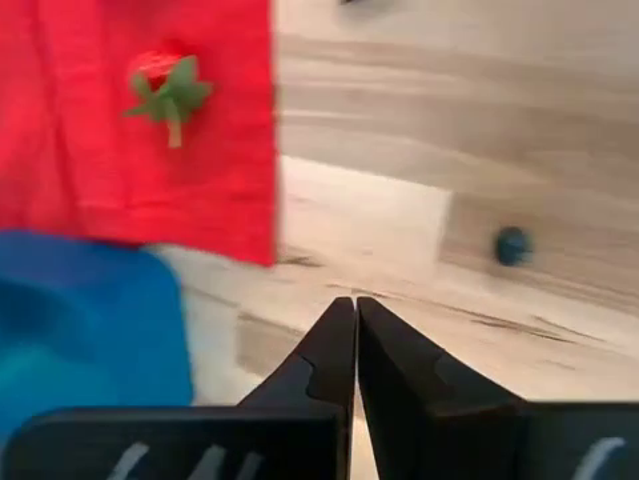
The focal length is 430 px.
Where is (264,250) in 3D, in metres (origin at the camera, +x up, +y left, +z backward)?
(-0.005, 0.029, -0.228)

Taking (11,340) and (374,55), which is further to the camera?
(11,340)

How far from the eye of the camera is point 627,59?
145 mm

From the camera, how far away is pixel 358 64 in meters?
0.18

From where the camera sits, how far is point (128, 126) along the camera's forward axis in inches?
9.58

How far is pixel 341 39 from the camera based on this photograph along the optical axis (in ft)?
0.60

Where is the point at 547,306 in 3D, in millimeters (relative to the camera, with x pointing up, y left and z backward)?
(-27, -94, -178)

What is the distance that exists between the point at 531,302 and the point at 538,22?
108mm

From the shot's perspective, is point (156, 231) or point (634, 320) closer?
point (634, 320)

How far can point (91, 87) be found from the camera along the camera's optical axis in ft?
0.80

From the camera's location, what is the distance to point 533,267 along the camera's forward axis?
0.579ft

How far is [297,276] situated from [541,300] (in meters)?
0.12

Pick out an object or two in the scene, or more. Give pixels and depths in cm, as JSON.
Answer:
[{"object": "small strawberry", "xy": [167, 87], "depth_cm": 19.5}, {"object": "dark little ball", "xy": [510, 246], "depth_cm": 17.3}]

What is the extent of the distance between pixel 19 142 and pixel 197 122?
152 mm

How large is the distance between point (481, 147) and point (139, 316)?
186mm

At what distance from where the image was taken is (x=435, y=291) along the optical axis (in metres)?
0.20

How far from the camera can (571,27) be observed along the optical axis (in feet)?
0.49

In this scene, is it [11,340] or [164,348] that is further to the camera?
[11,340]
